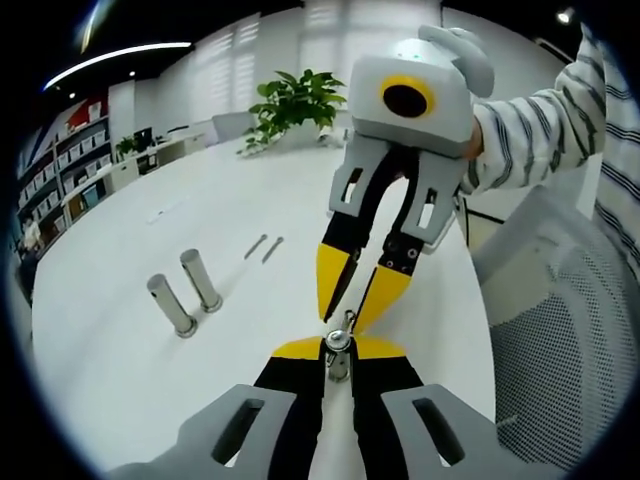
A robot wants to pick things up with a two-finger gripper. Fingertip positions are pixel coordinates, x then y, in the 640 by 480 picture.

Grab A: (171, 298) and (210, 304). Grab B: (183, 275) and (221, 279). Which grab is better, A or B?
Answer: B

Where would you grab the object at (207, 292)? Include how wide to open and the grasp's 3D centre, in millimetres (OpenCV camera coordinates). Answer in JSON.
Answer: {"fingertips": [[182, 291], [218, 271]], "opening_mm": 42, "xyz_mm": [-124, 34, 167]}

